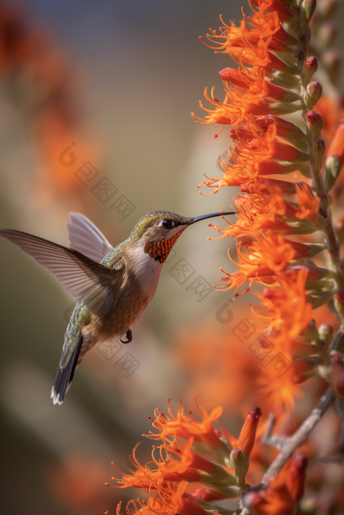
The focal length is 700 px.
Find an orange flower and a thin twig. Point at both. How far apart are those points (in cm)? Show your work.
Orange flower: at (175, 469), depth ≈ 23.8 cm
Thin twig: at (298, 438), depth ≈ 23.1 cm
Gap across the image ≈ 4.2 cm
Depth gap = 23.8 - 23.1 = 0.7 cm
Distance = √(gap across the image² + depth gap²) = √(4.2² + 0.7²) = 4.3 cm
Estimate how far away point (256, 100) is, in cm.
23.0
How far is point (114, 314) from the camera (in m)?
0.296
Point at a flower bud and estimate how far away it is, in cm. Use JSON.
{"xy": [249, 431], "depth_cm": 24.3}
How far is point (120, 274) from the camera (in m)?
0.294
